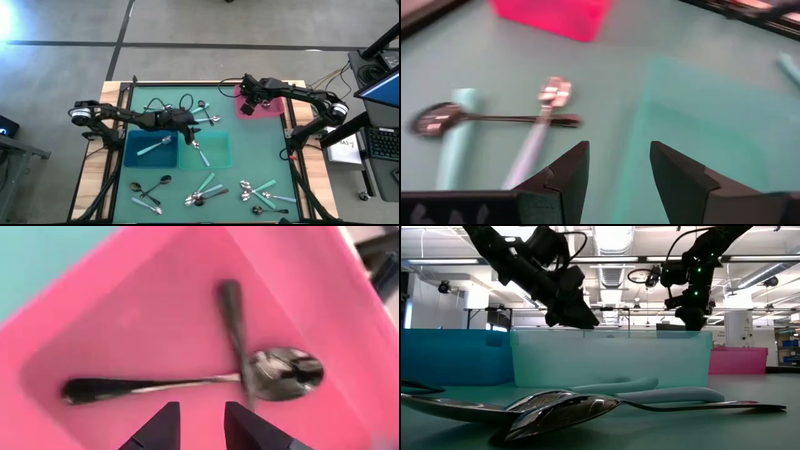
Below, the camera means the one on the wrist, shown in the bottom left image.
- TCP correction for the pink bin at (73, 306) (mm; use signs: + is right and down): [-75, -29]
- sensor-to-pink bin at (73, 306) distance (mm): 178
